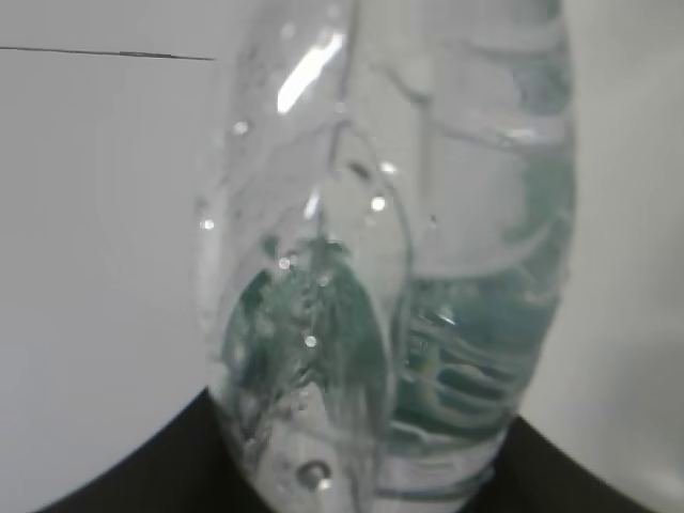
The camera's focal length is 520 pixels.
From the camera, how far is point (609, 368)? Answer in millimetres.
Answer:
Roughly 222 millimetres
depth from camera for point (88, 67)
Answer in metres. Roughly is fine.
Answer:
Roughly 0.44 metres
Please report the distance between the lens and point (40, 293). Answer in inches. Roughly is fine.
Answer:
Roughly 15 inches
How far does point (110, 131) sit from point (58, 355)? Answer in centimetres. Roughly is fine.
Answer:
Roughly 17 centimetres
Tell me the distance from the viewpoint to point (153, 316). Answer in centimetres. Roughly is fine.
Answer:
Roughly 38 centimetres
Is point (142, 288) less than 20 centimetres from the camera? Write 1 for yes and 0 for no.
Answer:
0
